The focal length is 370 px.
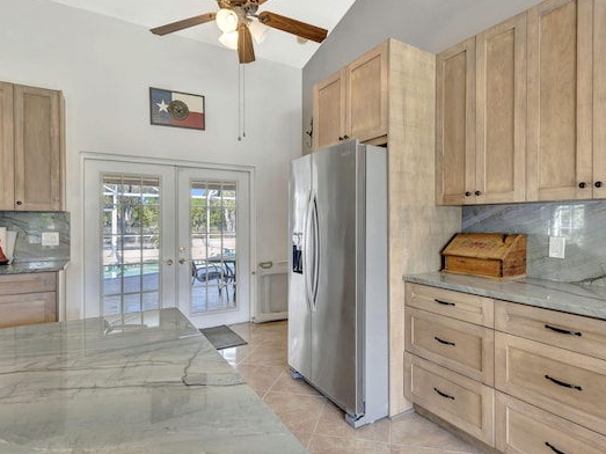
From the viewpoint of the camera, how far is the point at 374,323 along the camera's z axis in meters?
2.26

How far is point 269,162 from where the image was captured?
4514 mm

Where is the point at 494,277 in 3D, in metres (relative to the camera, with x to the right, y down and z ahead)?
(1.15, 0.30, 2.14)

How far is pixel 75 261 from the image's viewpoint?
365 cm

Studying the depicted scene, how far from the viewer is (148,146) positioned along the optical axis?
389 centimetres

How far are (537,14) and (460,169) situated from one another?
2.93 feet

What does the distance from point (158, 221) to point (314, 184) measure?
7.04 ft

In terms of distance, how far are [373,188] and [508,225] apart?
953mm

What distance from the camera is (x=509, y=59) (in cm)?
199

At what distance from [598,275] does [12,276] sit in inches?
151

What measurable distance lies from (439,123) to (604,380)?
65.6 inches

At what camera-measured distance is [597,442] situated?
144cm

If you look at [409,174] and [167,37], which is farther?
[167,37]

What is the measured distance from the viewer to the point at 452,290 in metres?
2.04

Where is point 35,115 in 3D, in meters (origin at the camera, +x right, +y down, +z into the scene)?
(-2.19, -0.92, 3.19)

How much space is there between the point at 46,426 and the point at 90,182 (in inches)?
137

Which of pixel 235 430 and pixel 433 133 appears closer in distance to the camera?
pixel 235 430

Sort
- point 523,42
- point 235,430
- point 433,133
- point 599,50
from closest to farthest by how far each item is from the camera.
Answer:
point 235,430 → point 599,50 → point 523,42 → point 433,133

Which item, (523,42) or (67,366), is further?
(523,42)

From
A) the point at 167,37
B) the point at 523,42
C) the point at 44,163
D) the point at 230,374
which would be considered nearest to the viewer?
the point at 230,374

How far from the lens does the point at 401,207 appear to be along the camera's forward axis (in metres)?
2.31

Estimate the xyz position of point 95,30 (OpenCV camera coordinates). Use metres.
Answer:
(-1.96, -1.87, 3.65)

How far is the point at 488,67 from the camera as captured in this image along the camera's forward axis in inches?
82.7
